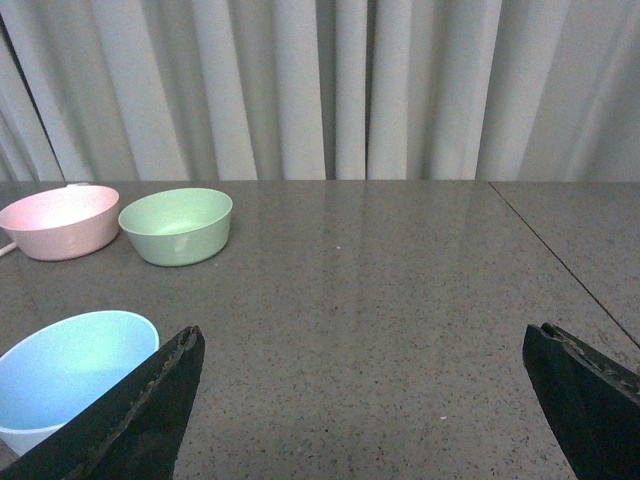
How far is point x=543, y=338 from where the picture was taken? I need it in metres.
0.093 metres

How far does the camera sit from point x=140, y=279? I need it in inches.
15.6 inches

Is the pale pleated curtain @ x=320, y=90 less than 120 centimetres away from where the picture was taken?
yes

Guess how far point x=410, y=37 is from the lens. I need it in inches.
20.9 inches

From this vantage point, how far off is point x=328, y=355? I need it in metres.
0.307 metres

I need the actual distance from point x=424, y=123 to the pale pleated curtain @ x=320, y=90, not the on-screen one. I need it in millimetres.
171 millimetres

